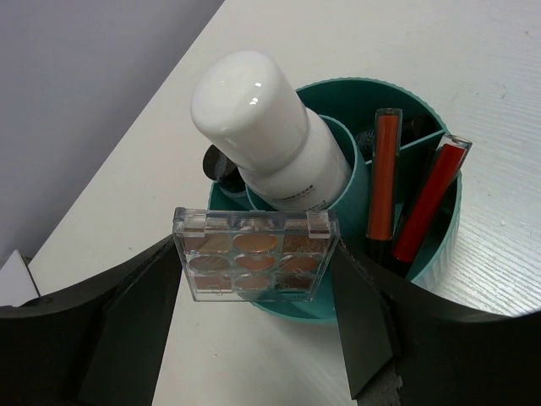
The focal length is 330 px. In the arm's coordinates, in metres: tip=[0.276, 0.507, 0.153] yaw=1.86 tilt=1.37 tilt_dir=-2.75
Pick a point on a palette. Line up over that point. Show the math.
Palette: pixel (254, 249)
Going straight down, the gripper lands at: (256, 244)
Gap right in the picture ≈ 0.007 m
Gap up in the picture ≈ -0.008 m
Picture right, in the arm's axes = (cos(yaw), sin(yaw)) = (cos(1.86), sin(1.86)) = (-0.285, 0.958)
Picture up, in the arm's axes = (-sin(yaw), cos(yaw)) = (-0.958, -0.285)
Move = gap right * picture right + gap up * picture up = 0.007 * (-0.285, 0.958) + (-0.008) * (-0.958, -0.285) = (0.006, 0.009) m
Target = tip + move = (0.276, 0.507) + (0.006, 0.009) = (0.282, 0.516) m
Length of the move = sqrt(0.006^2 + 0.009^2) = 0.011 m
Lined up already (within 0.02 m)? 0.011 < 0.02, so yes
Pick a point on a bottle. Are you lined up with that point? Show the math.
Bottle: pixel (270, 135)
Going straight down, the gripper lands at: (256, 244)
Gap right in the picture ≈ 0.028 m
Gap up in the picture ≈ 0.021 m
Picture right, in the arm's axes = (cos(yaw), sin(yaw)) = (cos(1.86), sin(1.86)) = (-0.285, 0.958)
Picture up, in the arm's axes = (-sin(yaw), cos(yaw)) = (-0.958, -0.285)
Move = gap right * picture right + gap up * picture up = 0.028 * (-0.285, 0.958) + 0.021 * (-0.958, -0.285) = (-0.028, 0.021) m
Target = tip + move = (0.276, 0.507) + (-0.028, 0.021) = (0.248, 0.528) m
Length of the move = sqrt((-0.028)^2 + 0.021^2) = 0.035 m
Lined up (within 0.02 m)? 0.035 >= 0.02, so no
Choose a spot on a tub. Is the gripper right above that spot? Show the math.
Tub: pixel (425, 275)
Going straight down, the gripper lands at: (256, 244)
Gap right in the picture ≈ 0.065 m
Gap up in the picture ≈ -0.012 m
Picture right, in the arm's axes = (cos(yaw), sin(yaw)) = (cos(1.86), sin(1.86)) = (-0.285, 0.958)
Picture up, in the arm's axes = (-sin(yaw), cos(yaw)) = (-0.958, -0.285)
Move = gap right * picture right + gap up * picture up = 0.065 * (-0.285, 0.958) + (-0.012) * (-0.958, -0.285) = (-0.007, 0.066) m
Target = tip + move = (0.276, 0.507) + (-0.007, 0.066) = (0.269, 0.573) m
Length of the move = sqrt((-0.007)^2 + 0.066^2) = 0.066 m
Lined up (within 0.02 m)? 0.066 >= 0.02, so no
